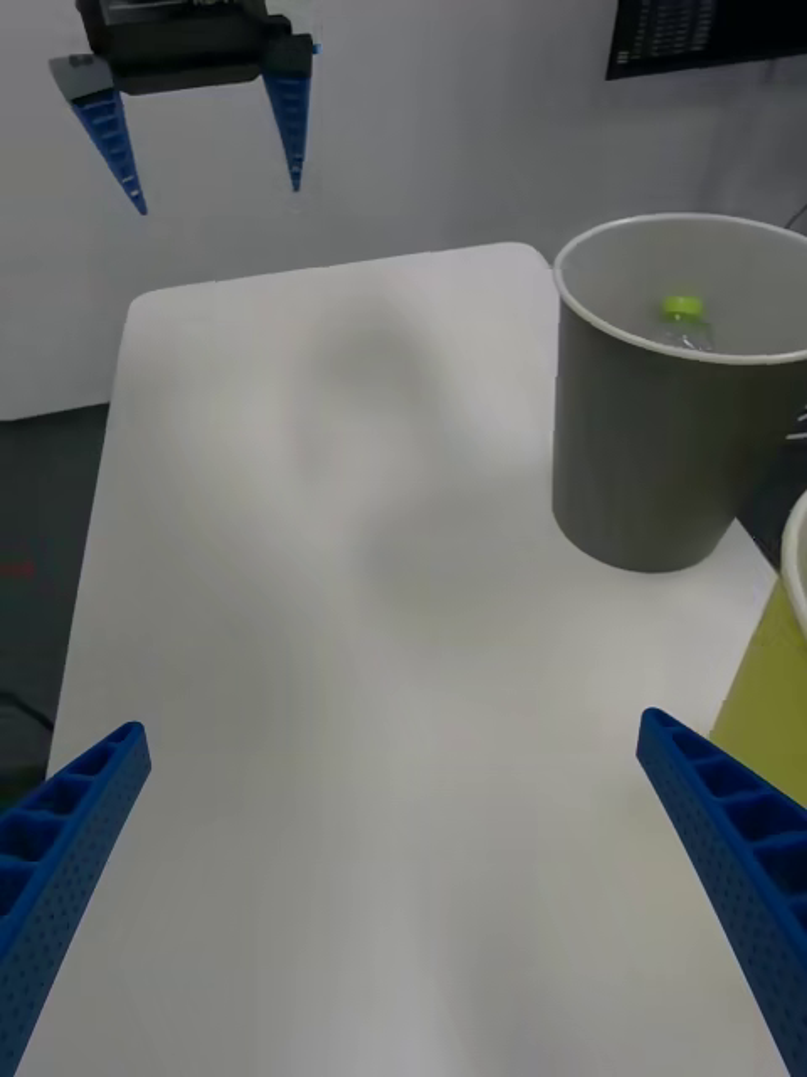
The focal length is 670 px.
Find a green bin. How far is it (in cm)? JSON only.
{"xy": [777, 673], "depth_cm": 30.1}
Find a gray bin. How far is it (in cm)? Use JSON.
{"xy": [646, 436], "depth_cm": 45.5}
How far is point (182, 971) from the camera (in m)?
0.384
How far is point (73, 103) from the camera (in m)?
0.426
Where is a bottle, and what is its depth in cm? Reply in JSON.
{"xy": [680, 312], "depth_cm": 54.1}
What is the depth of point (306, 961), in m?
0.388
